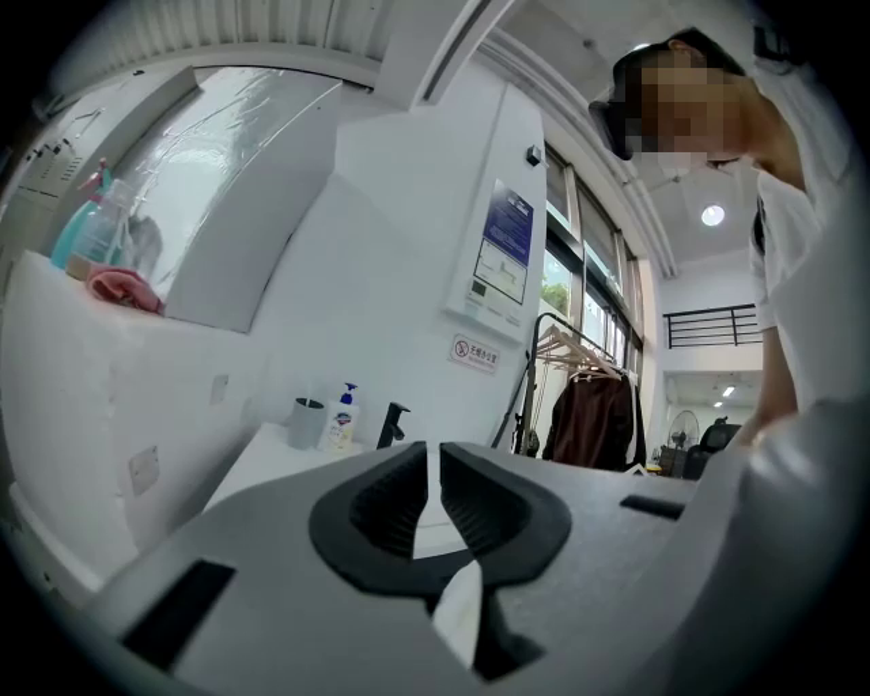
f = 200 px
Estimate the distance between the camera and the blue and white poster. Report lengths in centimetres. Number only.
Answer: 89.5
